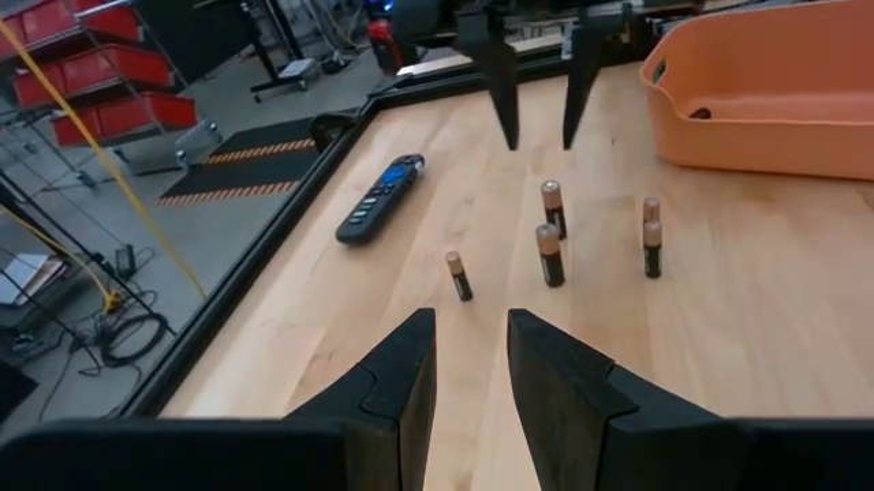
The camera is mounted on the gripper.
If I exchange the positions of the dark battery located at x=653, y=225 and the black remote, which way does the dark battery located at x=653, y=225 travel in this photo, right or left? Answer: left
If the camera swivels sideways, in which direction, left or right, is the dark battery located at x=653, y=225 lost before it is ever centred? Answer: left
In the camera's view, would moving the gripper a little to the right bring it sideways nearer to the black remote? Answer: no
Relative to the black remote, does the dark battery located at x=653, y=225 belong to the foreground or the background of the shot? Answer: the foreground
